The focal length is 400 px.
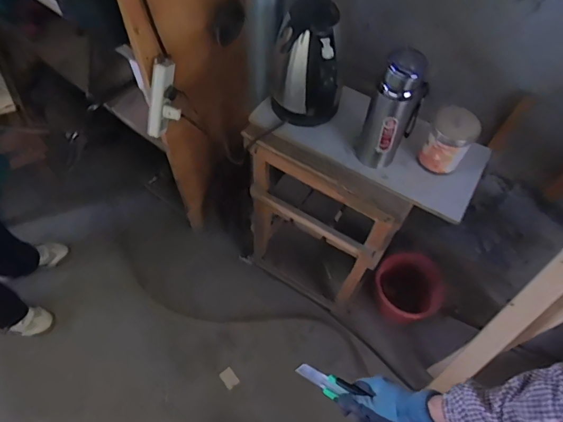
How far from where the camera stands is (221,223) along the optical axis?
143.7 cm

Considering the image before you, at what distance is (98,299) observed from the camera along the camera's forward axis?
4.626ft

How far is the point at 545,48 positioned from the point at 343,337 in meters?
1.001

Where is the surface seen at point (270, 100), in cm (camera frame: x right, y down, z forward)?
(-2.4, -24.4, 88.8)

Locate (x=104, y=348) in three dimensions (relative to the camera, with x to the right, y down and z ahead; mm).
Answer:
(-592, 461, 1339)

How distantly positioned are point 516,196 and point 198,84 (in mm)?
934

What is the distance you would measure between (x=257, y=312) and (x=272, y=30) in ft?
3.133

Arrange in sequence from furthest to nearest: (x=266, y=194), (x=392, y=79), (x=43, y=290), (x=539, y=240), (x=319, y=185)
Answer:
(x=43, y=290) → (x=539, y=240) → (x=266, y=194) → (x=319, y=185) → (x=392, y=79)

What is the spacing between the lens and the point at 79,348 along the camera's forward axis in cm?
131.4

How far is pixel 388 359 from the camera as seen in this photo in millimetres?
1343

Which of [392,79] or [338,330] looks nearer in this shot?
[392,79]

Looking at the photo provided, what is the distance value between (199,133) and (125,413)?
0.907m

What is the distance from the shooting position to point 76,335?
4.360ft

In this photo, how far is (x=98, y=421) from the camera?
1243 millimetres

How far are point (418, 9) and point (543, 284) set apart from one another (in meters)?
0.695

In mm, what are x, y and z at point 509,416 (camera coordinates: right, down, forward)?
(238, 216, 419)

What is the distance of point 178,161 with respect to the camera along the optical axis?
119.6cm

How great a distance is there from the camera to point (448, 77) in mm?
1008

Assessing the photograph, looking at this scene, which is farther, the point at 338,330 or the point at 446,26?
the point at 338,330

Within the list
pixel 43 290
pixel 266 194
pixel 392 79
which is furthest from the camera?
pixel 43 290

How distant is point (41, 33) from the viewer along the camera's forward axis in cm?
135.1

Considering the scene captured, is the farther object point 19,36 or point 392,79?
point 19,36

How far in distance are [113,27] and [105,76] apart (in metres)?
0.413
